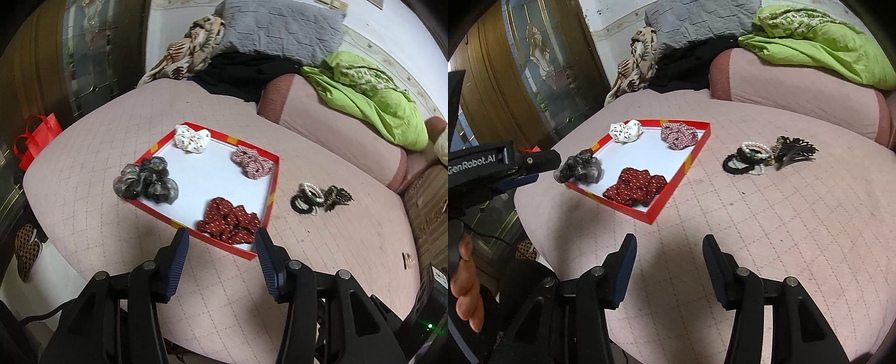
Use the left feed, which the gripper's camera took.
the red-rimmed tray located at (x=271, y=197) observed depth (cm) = 32.4
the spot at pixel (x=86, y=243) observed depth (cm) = 20.8
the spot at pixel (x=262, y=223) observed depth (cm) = 29.4
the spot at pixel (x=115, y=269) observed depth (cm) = 19.9
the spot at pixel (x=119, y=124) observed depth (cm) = 42.7
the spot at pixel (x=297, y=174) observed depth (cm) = 42.6
